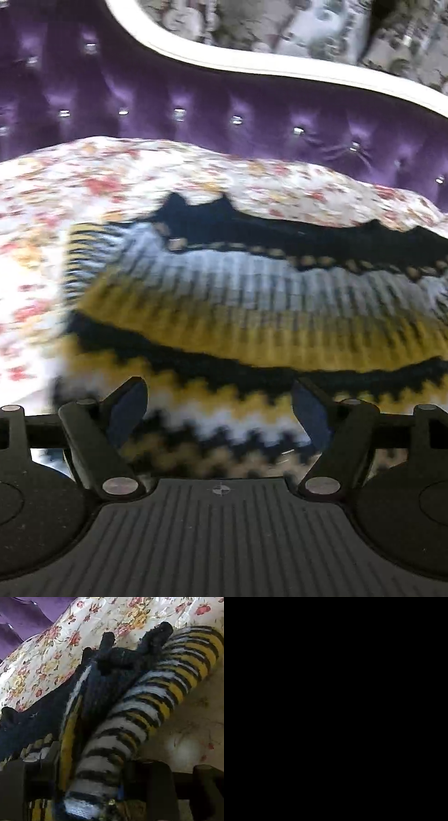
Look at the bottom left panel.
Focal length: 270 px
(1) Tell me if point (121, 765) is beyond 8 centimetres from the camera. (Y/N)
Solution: Y
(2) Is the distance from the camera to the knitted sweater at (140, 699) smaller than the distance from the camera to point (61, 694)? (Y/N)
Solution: Y
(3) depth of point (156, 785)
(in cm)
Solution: 8.1
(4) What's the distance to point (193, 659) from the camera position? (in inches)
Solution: 4.7
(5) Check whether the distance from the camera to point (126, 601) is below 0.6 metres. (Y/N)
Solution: Y
